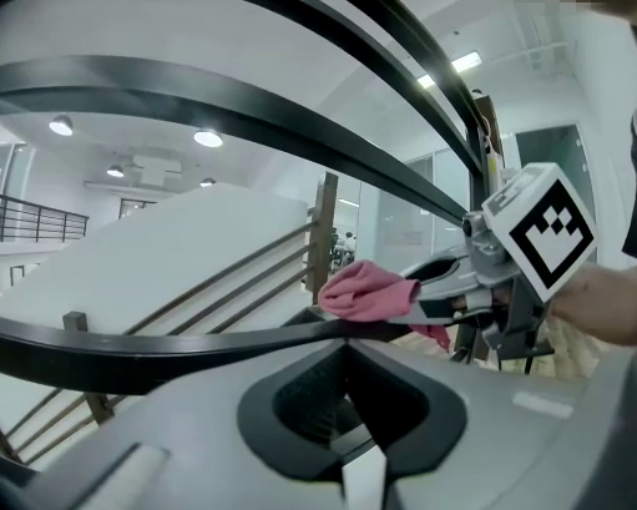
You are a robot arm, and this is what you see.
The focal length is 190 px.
Q: Tell me the distance between the camera and the point at [399, 144]. [centimeters] Roughly is fine. Say it as you would aloud.
A: two hundred eighty-six centimetres
Q: From the camera's point of view, is the point at [435, 139] or the point at [205, 230] farther away?
A: the point at [435, 139]
Q: Need depth of the point at [470, 296] from the camera. [centimeters] Roughly is fine. Say it as you would aloud.
A: twelve centimetres
Q: Does the point at [410, 284] or the point at [458, 198] sit farther from the camera?
A: the point at [458, 198]
Q: Checking: how far is the point at [218, 196] from my camera right now (centimeters)? Roughly is fine. Say it as you would aloud.
A: one hundred twenty-seven centimetres
Q: distance the point at [458, 198] and the point at [218, 196]
[centimeters] Roughly is fine. Say it as you would aloud.
A: two hundred seventy-one centimetres
